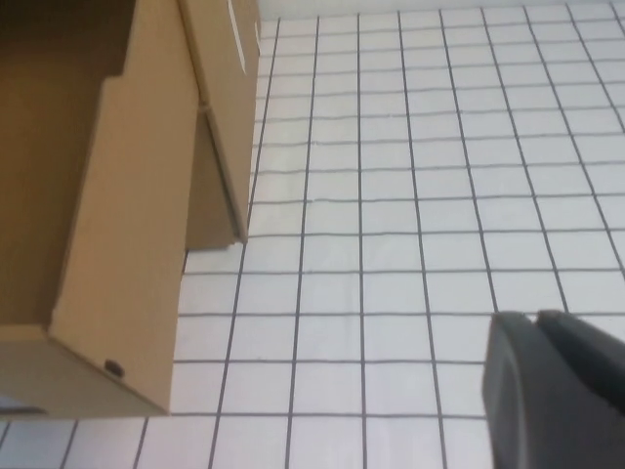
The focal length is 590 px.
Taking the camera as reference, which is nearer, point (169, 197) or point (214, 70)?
point (169, 197)

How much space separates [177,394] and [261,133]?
0.287m

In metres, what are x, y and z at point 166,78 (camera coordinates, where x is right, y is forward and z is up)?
(-0.069, 0.298, 0.082)

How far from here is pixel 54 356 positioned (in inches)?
7.43

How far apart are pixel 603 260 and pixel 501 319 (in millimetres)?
397

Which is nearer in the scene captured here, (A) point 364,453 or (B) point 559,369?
(B) point 559,369

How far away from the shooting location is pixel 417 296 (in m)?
0.450

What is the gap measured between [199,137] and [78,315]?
231 mm

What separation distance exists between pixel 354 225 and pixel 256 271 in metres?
0.093

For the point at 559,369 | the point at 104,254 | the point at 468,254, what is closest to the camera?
the point at 559,369

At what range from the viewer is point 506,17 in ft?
2.268

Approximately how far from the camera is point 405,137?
572mm

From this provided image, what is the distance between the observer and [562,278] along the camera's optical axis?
1.470 ft

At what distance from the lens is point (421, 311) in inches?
17.38

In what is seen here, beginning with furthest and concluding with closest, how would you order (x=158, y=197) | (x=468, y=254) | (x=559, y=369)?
(x=468, y=254) > (x=158, y=197) > (x=559, y=369)

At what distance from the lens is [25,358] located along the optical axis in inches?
7.45

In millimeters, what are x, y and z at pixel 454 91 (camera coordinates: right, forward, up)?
(154, 611, 154)

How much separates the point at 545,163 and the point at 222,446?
0.365 meters

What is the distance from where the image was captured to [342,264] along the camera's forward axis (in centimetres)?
47.8

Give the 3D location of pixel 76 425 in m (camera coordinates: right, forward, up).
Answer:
(-0.157, 0.410, -0.127)

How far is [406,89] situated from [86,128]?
0.342 m

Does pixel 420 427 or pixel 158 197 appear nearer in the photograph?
pixel 158 197

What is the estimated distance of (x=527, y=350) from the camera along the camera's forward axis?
9.3 cm
